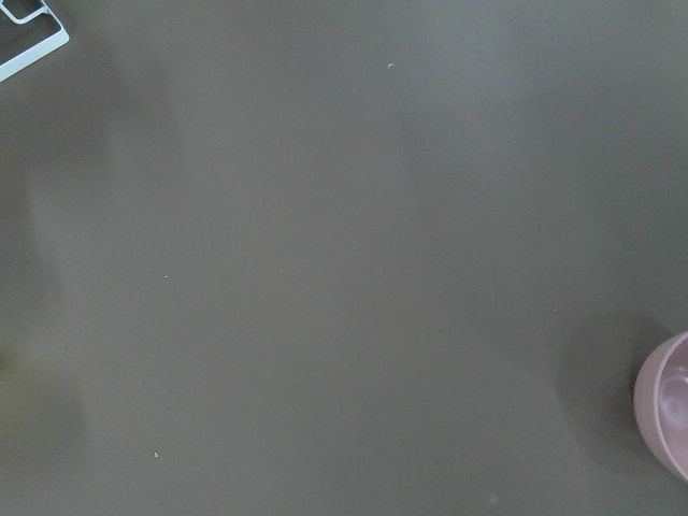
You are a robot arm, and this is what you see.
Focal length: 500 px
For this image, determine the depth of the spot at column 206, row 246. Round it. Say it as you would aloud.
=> Forty centimetres.
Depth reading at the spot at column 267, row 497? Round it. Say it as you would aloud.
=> Thirty-seven centimetres.
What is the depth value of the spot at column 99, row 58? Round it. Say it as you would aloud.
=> Forty-two centimetres.
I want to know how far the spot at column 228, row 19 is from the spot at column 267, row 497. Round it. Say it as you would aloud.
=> Forty centimetres.
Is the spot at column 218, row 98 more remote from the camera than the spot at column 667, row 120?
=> No.
